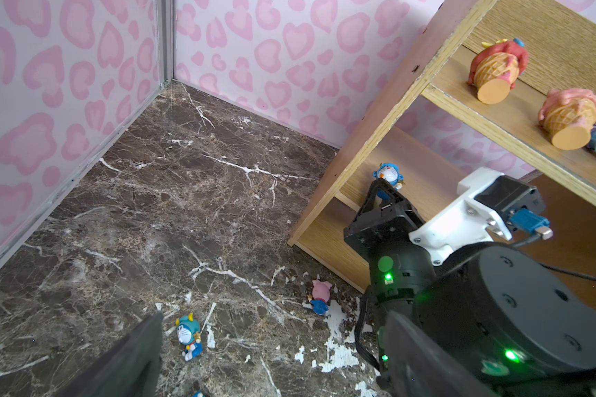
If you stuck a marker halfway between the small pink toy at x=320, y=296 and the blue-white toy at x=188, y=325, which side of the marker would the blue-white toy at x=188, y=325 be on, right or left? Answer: left
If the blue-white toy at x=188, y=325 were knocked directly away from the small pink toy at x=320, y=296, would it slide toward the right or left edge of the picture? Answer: left
